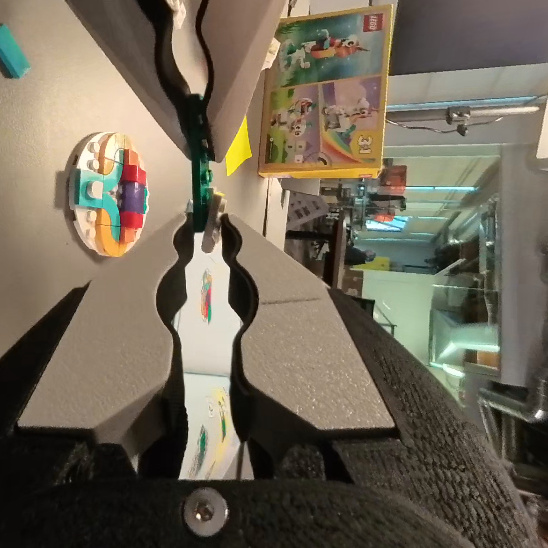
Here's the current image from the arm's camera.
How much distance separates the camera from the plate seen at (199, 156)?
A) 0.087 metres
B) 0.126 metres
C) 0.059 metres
B
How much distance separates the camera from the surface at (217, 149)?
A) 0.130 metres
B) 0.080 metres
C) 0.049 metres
A
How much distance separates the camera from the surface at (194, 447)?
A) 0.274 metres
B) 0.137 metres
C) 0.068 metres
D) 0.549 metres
A
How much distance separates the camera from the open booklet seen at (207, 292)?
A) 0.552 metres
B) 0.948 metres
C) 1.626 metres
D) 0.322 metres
D
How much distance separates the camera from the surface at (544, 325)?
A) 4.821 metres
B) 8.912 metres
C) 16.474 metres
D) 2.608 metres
A
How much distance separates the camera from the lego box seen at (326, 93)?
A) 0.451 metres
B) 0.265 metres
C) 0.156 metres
A
